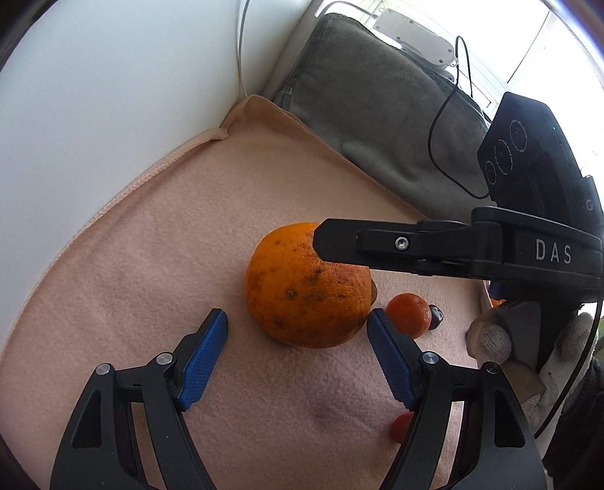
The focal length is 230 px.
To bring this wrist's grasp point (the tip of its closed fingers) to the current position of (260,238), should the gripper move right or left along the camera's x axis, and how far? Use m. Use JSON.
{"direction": "left", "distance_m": 0.027}

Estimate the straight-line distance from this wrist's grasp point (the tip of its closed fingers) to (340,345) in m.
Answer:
0.042

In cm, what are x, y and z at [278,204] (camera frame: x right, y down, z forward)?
(-1.7, -4.0, 19.9)

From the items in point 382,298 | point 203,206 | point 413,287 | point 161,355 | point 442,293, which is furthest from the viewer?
point 442,293

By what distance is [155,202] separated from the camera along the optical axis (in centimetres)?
14.1

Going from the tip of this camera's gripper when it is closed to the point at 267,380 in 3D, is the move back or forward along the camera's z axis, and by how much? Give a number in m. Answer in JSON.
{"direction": "back", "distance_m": 0.022}

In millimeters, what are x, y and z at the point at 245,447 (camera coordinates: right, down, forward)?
(-25, 95, 80)

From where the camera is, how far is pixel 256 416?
93mm

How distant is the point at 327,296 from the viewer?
0.104 meters

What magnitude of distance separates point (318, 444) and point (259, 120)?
30.4 centimetres

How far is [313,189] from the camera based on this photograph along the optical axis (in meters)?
0.237

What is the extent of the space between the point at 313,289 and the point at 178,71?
0.520 feet

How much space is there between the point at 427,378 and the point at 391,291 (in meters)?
0.147

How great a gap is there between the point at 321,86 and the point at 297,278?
27.0 cm

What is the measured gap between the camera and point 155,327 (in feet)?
0.319

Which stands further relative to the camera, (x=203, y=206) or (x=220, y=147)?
(x=220, y=147)

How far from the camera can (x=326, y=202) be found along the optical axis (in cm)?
23.4

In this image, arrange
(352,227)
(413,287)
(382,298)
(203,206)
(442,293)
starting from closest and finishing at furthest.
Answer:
(352,227) < (203,206) < (382,298) < (413,287) < (442,293)

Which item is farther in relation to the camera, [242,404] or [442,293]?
[442,293]

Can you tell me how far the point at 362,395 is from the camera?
4.86 inches

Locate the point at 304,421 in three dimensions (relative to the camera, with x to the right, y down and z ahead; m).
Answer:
(0.004, 0.093, 0.101)

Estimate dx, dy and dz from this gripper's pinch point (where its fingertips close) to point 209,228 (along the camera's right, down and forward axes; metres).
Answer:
(-0.060, -0.050, 0.021)

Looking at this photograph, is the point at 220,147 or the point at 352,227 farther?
the point at 220,147

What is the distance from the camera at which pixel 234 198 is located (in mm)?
179

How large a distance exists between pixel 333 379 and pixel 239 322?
2.62 inches

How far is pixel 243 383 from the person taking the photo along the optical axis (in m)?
0.102

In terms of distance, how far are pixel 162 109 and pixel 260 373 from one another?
0.175m
